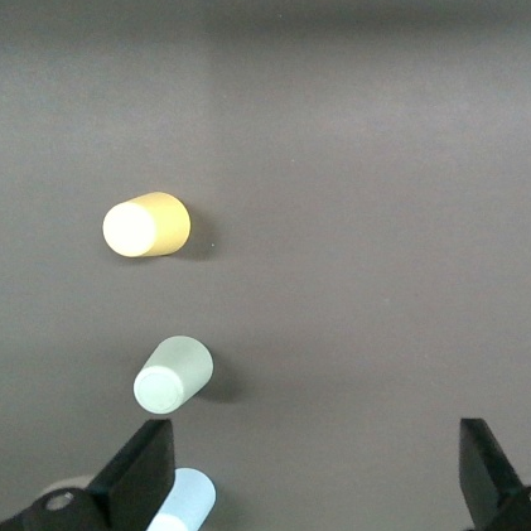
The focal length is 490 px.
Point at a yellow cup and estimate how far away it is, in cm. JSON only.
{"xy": [149, 225], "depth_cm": 51.1}
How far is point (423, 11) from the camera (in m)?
0.56
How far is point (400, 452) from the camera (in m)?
0.64
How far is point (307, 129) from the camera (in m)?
0.57
